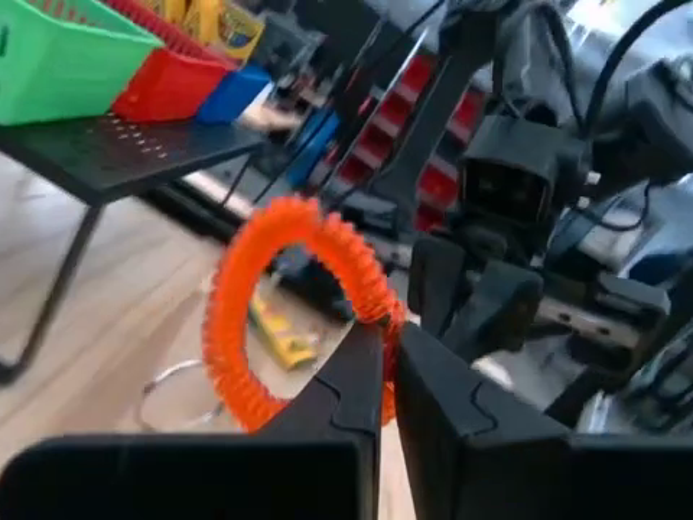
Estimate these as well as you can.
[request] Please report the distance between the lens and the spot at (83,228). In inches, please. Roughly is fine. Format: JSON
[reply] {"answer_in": 9}
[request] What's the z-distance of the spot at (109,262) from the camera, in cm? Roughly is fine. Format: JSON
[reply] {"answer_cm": 41}
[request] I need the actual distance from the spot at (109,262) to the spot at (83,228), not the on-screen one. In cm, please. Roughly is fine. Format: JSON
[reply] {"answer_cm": 20}
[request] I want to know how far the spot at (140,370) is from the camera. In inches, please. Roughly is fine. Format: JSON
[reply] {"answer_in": 13}
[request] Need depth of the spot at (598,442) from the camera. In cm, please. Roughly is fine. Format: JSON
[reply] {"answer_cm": 4}
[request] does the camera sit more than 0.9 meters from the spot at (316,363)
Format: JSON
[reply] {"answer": false}
